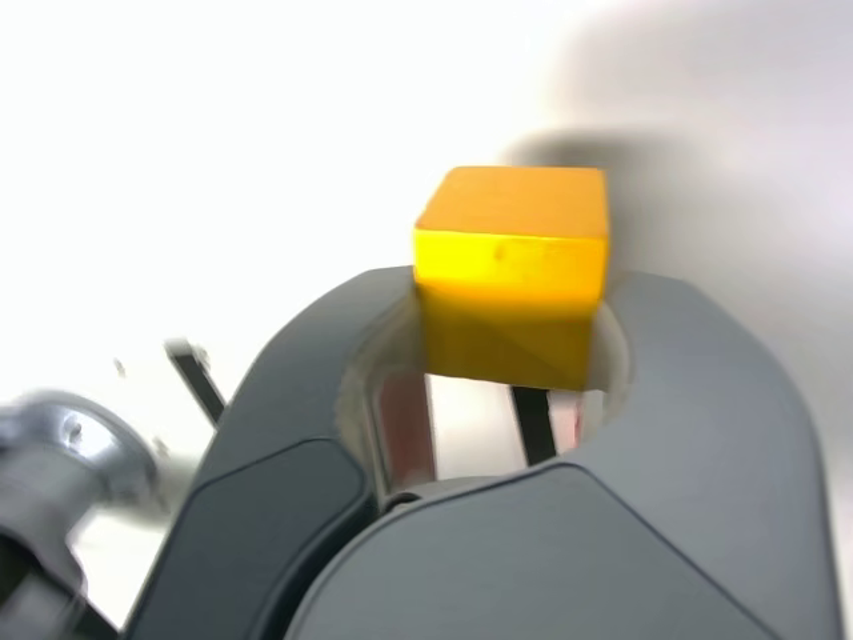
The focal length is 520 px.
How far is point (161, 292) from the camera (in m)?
0.28
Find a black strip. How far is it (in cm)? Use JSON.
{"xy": [531, 400], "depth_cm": 26.6}
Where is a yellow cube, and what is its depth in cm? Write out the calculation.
Location: (511, 239)
Edges: (415, 278), (604, 278)
Size in the image = 604 − 415 = 189 px
True size ≈ 3.8 cm
Depth = focal length × true size ÷ size in the image = 520 × 3.8 ÷ 189 = 10.5 cm
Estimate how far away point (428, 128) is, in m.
0.20
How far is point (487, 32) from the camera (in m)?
0.18
